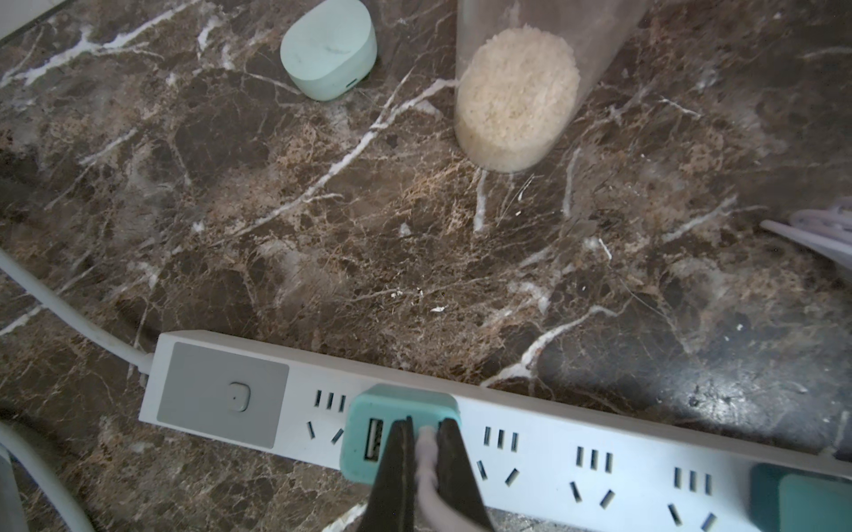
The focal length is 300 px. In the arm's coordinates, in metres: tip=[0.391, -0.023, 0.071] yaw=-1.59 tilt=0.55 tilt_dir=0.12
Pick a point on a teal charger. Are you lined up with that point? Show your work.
Teal charger: at (400, 402)
Spot straight below the gripper: (422, 433)
Error right in the picture ≈ -0.009 m
Error up in the picture ≈ 0.005 m
Picture right, in the arm's axes = (cos(yaw), sin(yaw)) = (cos(-1.59), sin(-1.59)) = (-0.019, -1.000)
Picture up, in the arm's axes = (-sin(yaw), cos(yaw)) = (1.000, -0.019)
Move = error right × picture right + error up × picture up = -0.009 × (-0.019, -1.000) + 0.005 × (1.000, -0.019) = (0.005, 0.009) m
New position = tip + move = (0.391, -0.023) + (0.005, 0.009) = (0.396, -0.014) m
Distance to move = √(0.005² + 0.009²) = 0.010 m
Lined up (within 0.02 m)? 0.010 < 0.02, so yes
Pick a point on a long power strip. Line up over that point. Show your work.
Long power strip: at (544, 428)
Spot straight below the gripper: (422, 433)
Error right in the picture ≈ 0.052 m
Error up in the picture ≈ -0.018 m
Picture right, in the arm's axes = (cos(yaw), sin(yaw)) = (cos(-1.59), sin(-1.59)) = (-0.019, -1.000)
Picture up, in the arm's axes = (-sin(yaw), cos(yaw)) = (1.000, -0.019)
Move = error right × picture right + error up × picture up = 0.052 × (-0.019, -1.000) + (-0.018) × (1.000, -0.019) = (-0.019, -0.052) m
New position = tip + move = (0.391, -0.023) + (-0.019, -0.052) = (0.372, -0.075) m
Distance to move = √((-0.019)² + (-0.052)²) = 0.055 m
Lined up already (within 0.02 m)? 0.055 ≥ 0.02, so no
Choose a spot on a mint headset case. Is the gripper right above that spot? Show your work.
Mint headset case: at (327, 50)
Spot straight below the gripper: (422, 433)
Error right in the picture ≈ -0.061 m
Error up in the picture ≈ 0.174 m
Picture right, in the arm's axes = (cos(yaw), sin(yaw)) = (cos(-1.59), sin(-1.59)) = (-0.019, -1.000)
Picture up, in the arm's axes = (-sin(yaw), cos(yaw)) = (1.000, -0.019)
Move = error right × picture right + error up × picture up = -0.061 × (-0.019, -1.000) + 0.174 × (1.000, -0.019) = (0.175, 0.058) m
New position = tip + move = (0.391, -0.023) + (0.175, 0.058) = (0.566, 0.035) m
Distance to move = √(0.175² + 0.058²) = 0.184 m
Lined up (within 0.02 m)? 0.184 ≥ 0.02, so no
